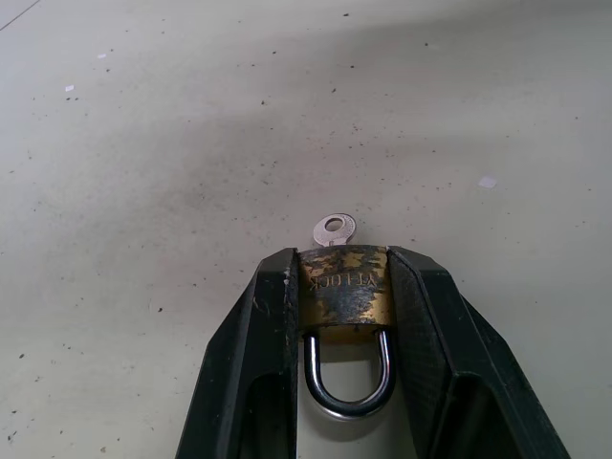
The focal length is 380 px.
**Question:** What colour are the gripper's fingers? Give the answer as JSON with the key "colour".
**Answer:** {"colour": "black"}

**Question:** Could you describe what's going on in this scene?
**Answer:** A worn padlock sits between two dark gripper fingers, with its curved shackle pointing toward the bottom of the photo. A key sticks out from the other end of the lock. Beneath is a pale surface scattered with dark specks and a few small light scraps.

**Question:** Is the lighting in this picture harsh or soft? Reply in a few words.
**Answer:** Soft and fairly dim

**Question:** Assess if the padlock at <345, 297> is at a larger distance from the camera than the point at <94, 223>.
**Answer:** no

